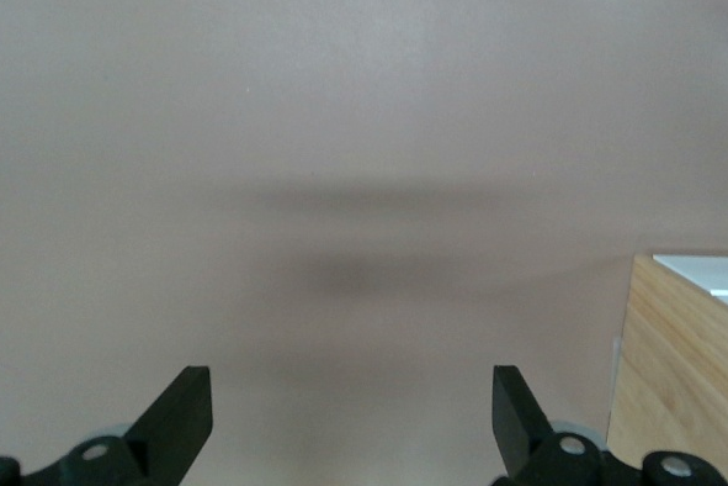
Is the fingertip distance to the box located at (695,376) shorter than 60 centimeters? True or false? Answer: True.
